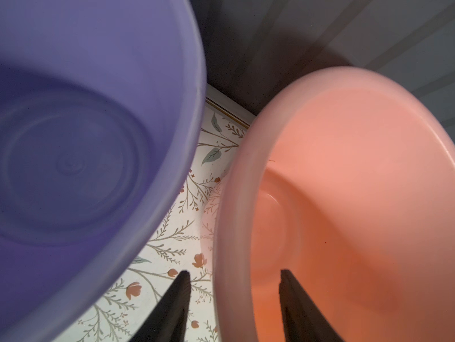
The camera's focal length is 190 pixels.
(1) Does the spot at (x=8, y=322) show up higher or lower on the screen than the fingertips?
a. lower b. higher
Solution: a. lower
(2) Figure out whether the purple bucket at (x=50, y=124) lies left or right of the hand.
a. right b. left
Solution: b. left
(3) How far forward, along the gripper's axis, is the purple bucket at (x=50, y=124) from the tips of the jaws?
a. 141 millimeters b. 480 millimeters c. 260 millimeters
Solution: a. 141 millimeters
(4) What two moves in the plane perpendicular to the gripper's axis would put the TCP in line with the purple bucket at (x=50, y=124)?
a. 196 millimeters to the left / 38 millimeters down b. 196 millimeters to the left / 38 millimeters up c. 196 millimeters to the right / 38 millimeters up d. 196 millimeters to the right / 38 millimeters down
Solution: b. 196 millimeters to the left / 38 millimeters up
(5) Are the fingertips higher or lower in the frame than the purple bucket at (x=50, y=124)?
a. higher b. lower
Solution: b. lower
